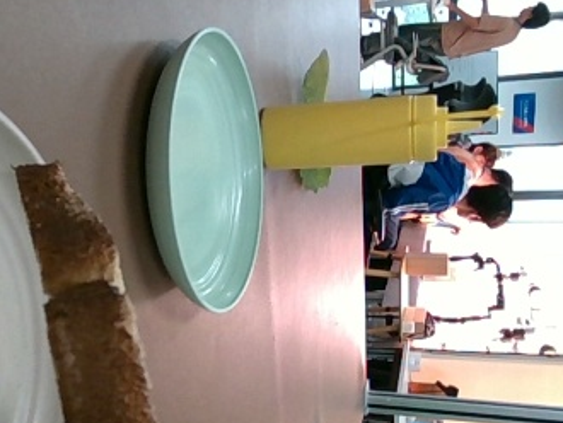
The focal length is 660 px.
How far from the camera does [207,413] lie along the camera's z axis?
521 mm

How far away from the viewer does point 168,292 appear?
1.468 feet

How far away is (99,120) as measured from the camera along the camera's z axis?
0.358 m

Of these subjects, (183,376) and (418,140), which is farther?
(418,140)

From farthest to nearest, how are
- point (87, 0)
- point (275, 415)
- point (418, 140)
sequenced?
1. point (275, 415)
2. point (418, 140)
3. point (87, 0)

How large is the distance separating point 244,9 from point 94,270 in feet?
1.767

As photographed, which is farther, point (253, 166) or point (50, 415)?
point (253, 166)

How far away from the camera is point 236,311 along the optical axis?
59.5 centimetres

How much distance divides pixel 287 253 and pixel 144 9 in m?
0.425

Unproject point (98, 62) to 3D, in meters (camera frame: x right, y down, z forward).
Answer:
(-0.101, -0.082, 0.360)

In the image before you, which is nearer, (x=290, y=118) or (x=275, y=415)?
(x=290, y=118)

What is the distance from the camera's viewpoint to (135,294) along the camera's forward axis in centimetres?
39.9

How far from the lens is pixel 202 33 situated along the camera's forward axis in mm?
438

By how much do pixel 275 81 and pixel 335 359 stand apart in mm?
565

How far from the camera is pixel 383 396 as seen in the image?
158.7 centimetres

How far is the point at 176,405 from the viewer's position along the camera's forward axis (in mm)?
457

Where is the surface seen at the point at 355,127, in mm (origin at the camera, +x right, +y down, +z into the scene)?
(68, -79, 652)

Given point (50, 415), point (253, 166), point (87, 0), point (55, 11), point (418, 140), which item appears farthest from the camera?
point (418, 140)

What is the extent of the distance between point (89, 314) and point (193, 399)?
15.50 inches

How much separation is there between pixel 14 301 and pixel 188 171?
0.228m

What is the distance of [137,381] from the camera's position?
117 millimetres

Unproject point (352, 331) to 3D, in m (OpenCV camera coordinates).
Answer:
(0.139, 0.243, 1.350)

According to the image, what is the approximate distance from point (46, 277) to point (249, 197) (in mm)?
440
